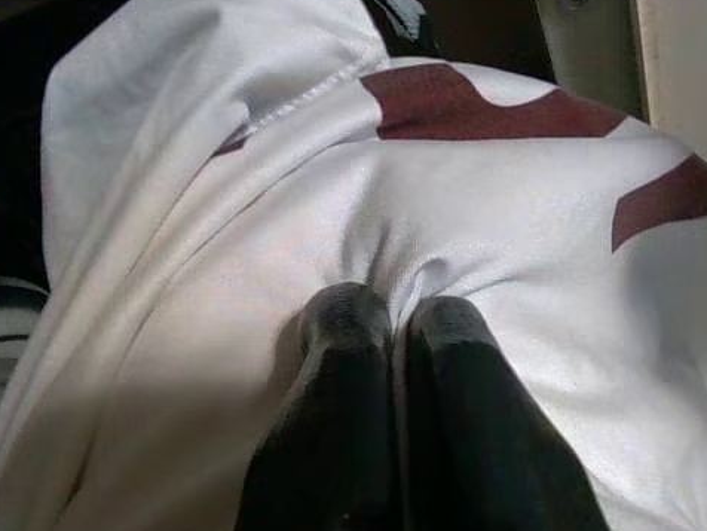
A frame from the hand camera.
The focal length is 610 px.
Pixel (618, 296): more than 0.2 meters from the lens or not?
No.

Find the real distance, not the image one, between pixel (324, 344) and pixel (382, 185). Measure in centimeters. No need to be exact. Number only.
5

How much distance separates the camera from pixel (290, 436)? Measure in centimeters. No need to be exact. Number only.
7

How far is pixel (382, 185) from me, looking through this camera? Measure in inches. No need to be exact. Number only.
5

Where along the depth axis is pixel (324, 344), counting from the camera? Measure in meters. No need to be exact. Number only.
0.08

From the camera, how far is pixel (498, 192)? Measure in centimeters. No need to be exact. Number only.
13

